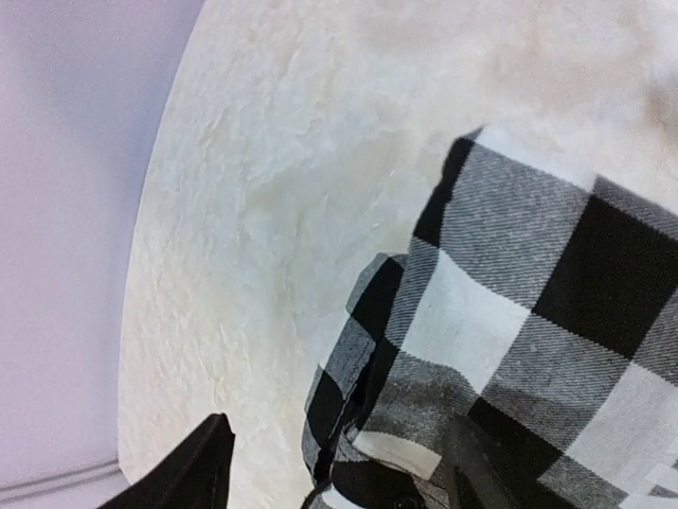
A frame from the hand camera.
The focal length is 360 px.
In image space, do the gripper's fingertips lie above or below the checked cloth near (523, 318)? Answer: In the shot, the gripper's fingertips are below the checked cloth near (523, 318).
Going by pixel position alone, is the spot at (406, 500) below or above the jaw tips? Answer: The spot at (406, 500) appears below the jaw tips in the photo.
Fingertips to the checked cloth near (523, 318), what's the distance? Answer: 6.5 centimetres, roughly.
